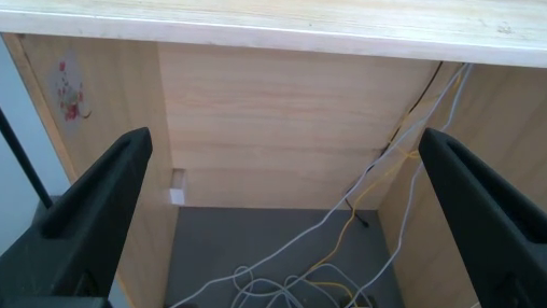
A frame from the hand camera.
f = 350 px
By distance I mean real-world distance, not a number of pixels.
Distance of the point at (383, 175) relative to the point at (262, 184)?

around 400 millimeters

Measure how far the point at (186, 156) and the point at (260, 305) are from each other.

around 499 millimeters

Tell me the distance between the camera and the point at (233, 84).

around 900 millimeters

